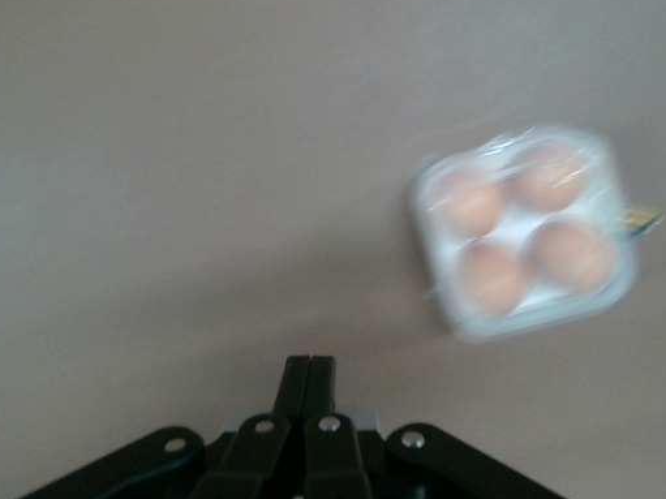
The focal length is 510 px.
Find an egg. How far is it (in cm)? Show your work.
Pixel: (571, 253)
Endpoints: (558, 282), (586, 225)
Apparent span = √((586 - 558)² + (282 - 225)²) = 64 px
Physical span ≈ 3.5 cm
Depth = focal length · physical span / apparent span = 510 · 3.5 / 64 = 27.9 cm
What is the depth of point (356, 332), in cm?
33.5
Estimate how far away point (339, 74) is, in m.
0.324
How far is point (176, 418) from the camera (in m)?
0.350
